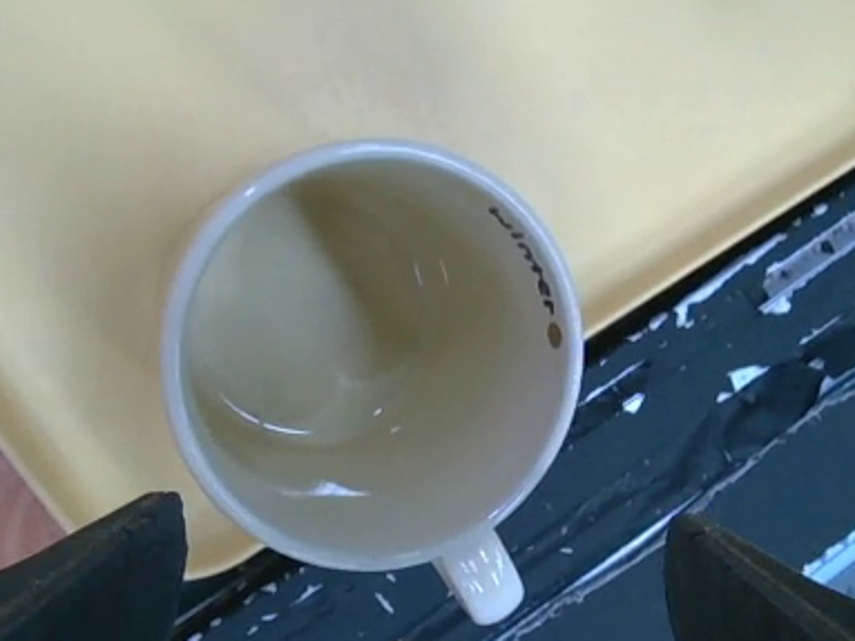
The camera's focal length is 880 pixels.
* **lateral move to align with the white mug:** 0.016m left
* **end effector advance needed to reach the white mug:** 0.097m
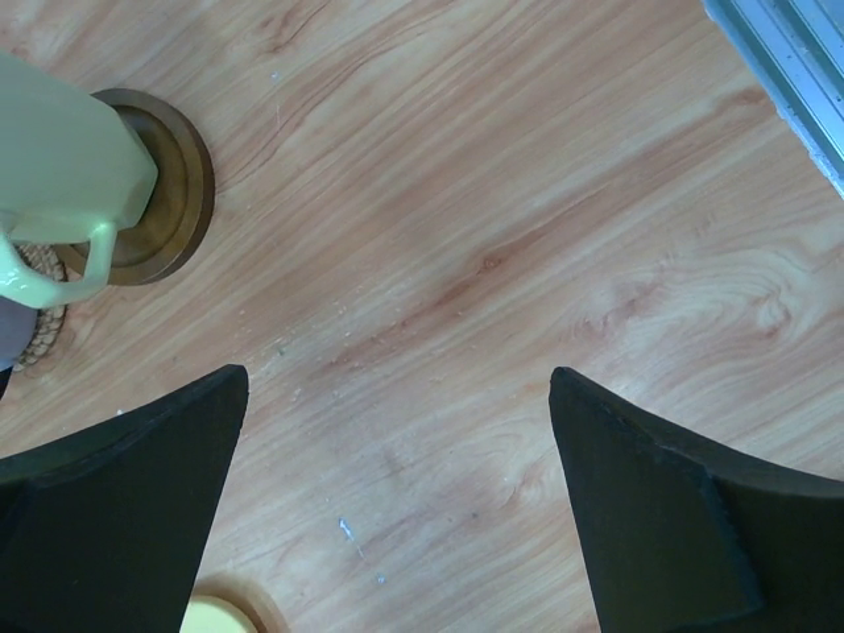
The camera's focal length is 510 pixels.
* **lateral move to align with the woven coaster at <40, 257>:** 0.221m left
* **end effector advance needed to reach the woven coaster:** 0.140m
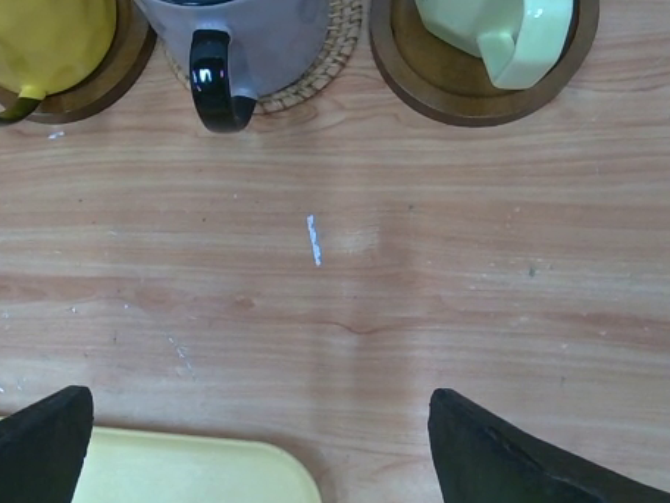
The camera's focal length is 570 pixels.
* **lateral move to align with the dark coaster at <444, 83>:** 0.086m right
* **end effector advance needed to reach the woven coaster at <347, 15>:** 0.234m
